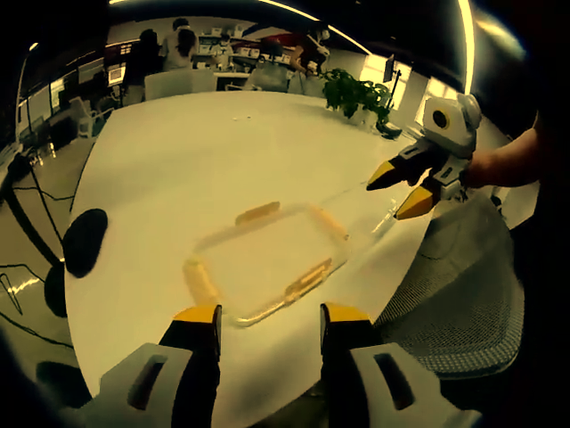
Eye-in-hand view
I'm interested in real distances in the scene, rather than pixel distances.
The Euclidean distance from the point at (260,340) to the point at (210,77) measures 128 cm.
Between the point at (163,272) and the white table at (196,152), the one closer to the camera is the point at (163,272).
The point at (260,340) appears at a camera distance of 15 cm.
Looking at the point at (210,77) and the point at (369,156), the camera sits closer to the point at (369,156).
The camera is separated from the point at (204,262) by 19 cm.
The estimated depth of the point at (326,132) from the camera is 56 cm.
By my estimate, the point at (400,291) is 20 cm from the camera.
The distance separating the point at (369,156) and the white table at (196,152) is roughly 46 cm.
